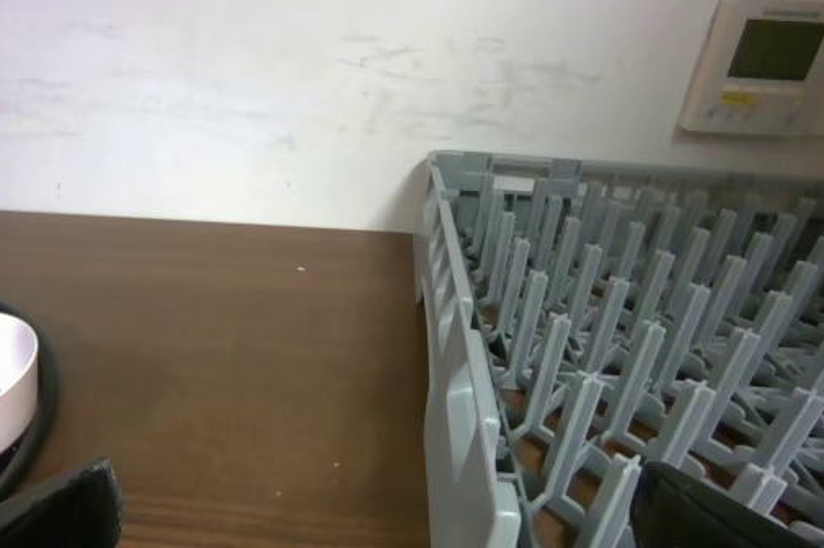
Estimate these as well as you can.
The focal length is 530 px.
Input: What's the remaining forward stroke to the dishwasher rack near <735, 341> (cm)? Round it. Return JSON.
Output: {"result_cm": 18}
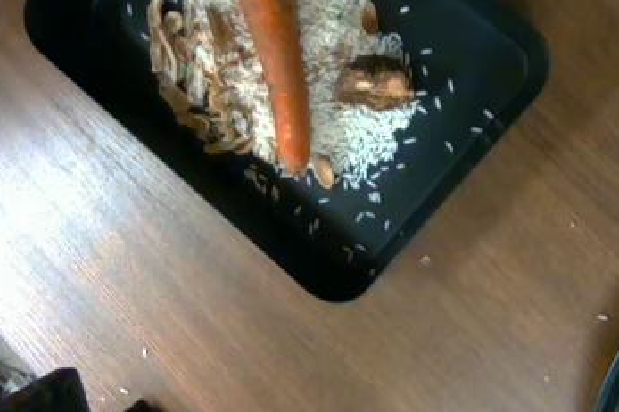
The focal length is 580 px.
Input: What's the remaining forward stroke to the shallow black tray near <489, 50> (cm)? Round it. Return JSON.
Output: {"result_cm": 25}
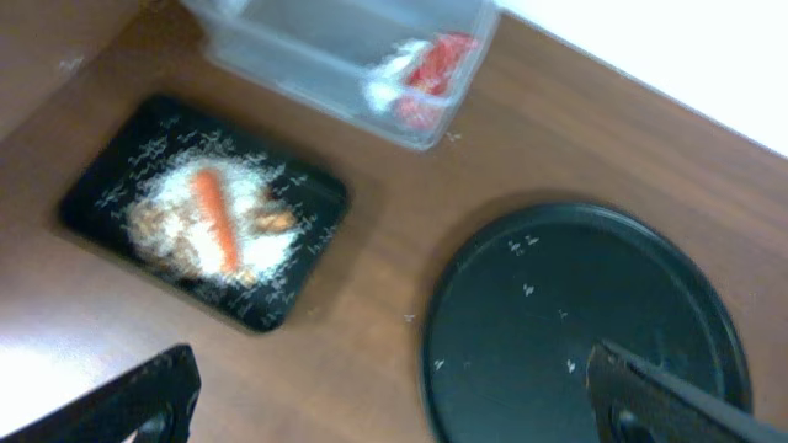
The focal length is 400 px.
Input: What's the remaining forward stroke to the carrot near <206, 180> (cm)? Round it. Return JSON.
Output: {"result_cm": 34}
